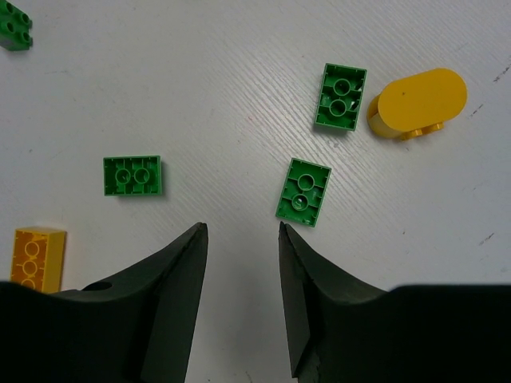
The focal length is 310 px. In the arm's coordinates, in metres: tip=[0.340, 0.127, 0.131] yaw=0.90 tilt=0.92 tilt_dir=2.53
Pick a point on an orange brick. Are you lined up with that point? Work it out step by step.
Orange brick: pixel (34, 258)
Spot straight below the gripper: (258, 219)
Error right in the picture ≈ -0.191 m
Error up in the picture ≈ -0.036 m
Picture right, in the arm's axes = (cos(yaw), sin(yaw)) = (cos(0.90), sin(0.90)) = (0.622, 0.783)
Picture up, in the arm's axes = (-sin(yaw), cos(yaw)) = (-0.783, 0.622)
Move = error right × picture right + error up × picture up = -0.191 × (0.622, 0.783) + (-0.036) × (-0.783, 0.622) = (-0.091, -0.172) m
New position = tip + move = (0.340, 0.127) + (-0.091, -0.172) = (0.249, -0.045) m
Length of the move = √((-0.091)² + (-0.172)²) = 0.195 m
Lined up (within 0.02 m)? 0.195 ≥ 0.02, so no
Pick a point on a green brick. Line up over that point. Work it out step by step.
Green brick: pixel (303, 192)
Spot straight below the gripper: (258, 219)
Error right in the picture ≈ 0.037 m
Error up in the picture ≈ 0.022 m
Picture right, in the arm's axes = (cos(yaw), sin(yaw)) = (cos(0.90), sin(0.90)) = (0.622, 0.783)
Picture up, in the arm's axes = (-sin(yaw), cos(yaw)) = (-0.783, 0.622)
Move = error right × picture right + error up × picture up = 0.037 × (0.622, 0.783) + 0.022 × (-0.783, 0.622) = (0.006, 0.043) m
New position = tip + move = (0.340, 0.127) + (0.006, 0.043) = (0.346, 0.170) m
Length of the move = √(0.006² + 0.043²) = 0.043 m
Lined up before the move (within 0.02 m)? 0.043 ≥ 0.02, so no
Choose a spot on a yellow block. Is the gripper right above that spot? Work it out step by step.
Yellow block: pixel (419, 103)
Spot straight below the gripper: (258, 219)
Error right in the picture ≈ 0.119 m
Error up in the picture ≈ 0.087 m
Picture right, in the arm's axes = (cos(yaw), sin(yaw)) = (cos(0.90), sin(0.90)) = (0.622, 0.783)
Picture up, in the arm's axes = (-sin(yaw), cos(yaw)) = (-0.783, 0.622)
Move = error right × picture right + error up × picture up = 0.119 × (0.622, 0.783) + 0.087 × (-0.783, 0.622) = (0.006, 0.147) m
New position = tip + move = (0.340, 0.127) + (0.006, 0.147) = (0.346, 0.274) m
Length of the move = √(0.006² + 0.147²) = 0.147 m
Lined up (within 0.02 m)? 0.147 ≥ 0.02, so no
